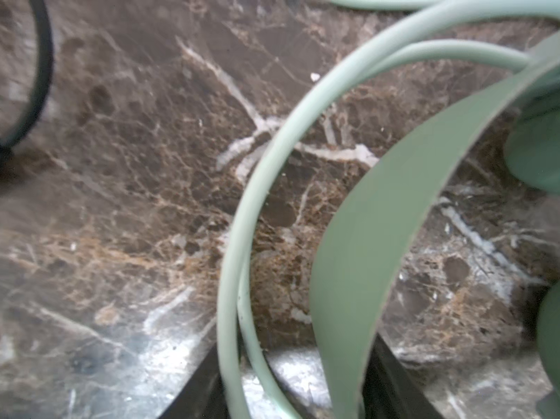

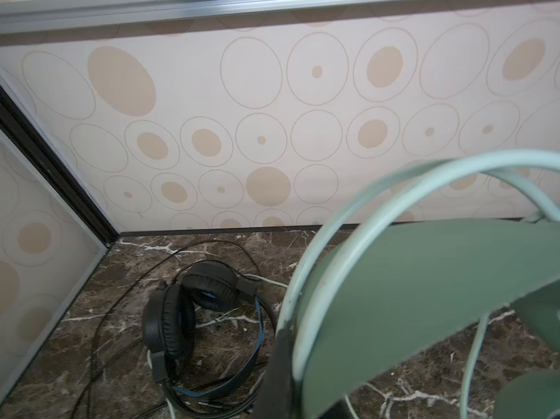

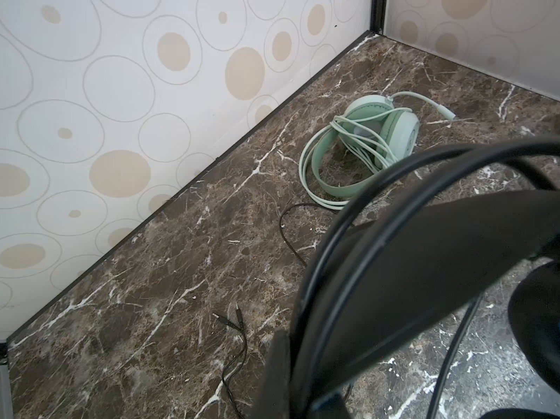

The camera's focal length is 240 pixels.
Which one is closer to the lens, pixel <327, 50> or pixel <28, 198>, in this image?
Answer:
pixel <28, 198>
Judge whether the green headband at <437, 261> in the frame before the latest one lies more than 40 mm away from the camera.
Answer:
Yes.
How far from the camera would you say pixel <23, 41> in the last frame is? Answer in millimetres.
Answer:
333
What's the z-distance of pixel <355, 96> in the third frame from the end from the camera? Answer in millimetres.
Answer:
105
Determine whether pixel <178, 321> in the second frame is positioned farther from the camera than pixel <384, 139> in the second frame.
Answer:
No.
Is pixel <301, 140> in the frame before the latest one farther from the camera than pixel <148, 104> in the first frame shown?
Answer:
Yes.
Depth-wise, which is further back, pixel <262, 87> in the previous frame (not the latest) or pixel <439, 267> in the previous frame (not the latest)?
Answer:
pixel <262, 87> in the previous frame (not the latest)
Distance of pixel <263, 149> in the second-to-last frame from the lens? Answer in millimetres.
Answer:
491
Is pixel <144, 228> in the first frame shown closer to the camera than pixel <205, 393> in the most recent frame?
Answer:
Yes.
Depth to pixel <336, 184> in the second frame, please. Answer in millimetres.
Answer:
536
